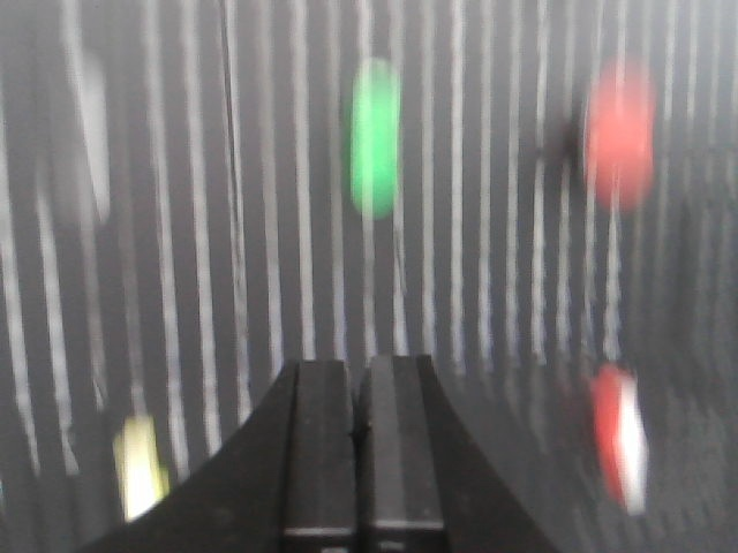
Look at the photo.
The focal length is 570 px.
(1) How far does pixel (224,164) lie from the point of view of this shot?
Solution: 0.260 m
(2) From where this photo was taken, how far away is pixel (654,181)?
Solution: 0.318 m
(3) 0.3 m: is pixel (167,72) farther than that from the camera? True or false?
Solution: false
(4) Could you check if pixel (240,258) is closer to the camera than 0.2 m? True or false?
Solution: false
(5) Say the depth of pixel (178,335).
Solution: 0.264 m
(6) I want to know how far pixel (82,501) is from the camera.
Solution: 0.261 m
